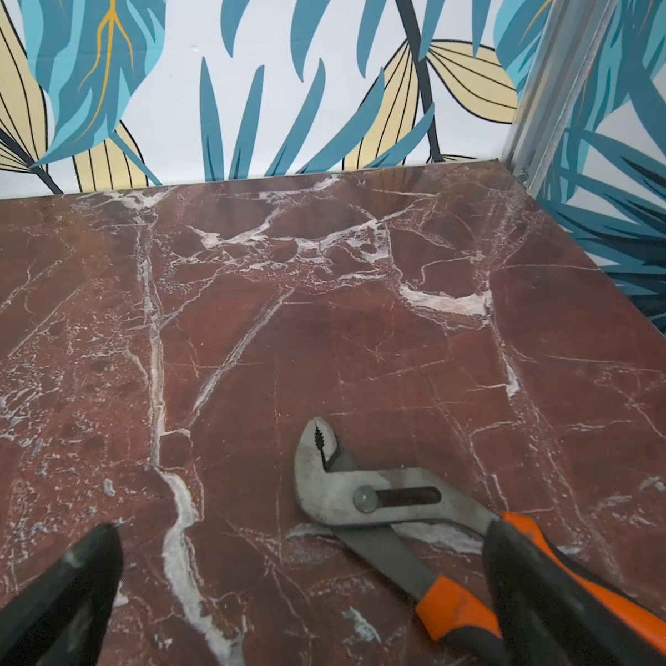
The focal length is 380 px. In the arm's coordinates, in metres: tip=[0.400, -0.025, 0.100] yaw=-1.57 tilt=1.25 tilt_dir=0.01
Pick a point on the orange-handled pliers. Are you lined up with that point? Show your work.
Orange-handled pliers: at (382, 501)
Going straight down, the gripper lands at: (307, 616)
Offset right in the picture: about 0.034 m
Offset up in the picture: about 0.037 m
Picture right, in the arm's axes = (cos(yaw), sin(yaw)) = (cos(-1.57), sin(-1.57)) = (0.001, -1.000)
Picture up, in the arm's axes = (-sin(yaw), cos(yaw)) = (1.000, 0.001)
Move = offset right * picture right + offset up * picture up = 0.034 * (0.001, -1.000) + 0.037 * (1.000, 0.001) = (0.037, -0.034) m
New position = tip + move = (0.400, -0.025) + (0.037, -0.034) = (0.437, -0.059) m
Distance to move = sqrt(0.037^2 + (-0.034)^2) = 0.050 m
Lined up (within 0.02 m)? 0.050 >= 0.02, so no
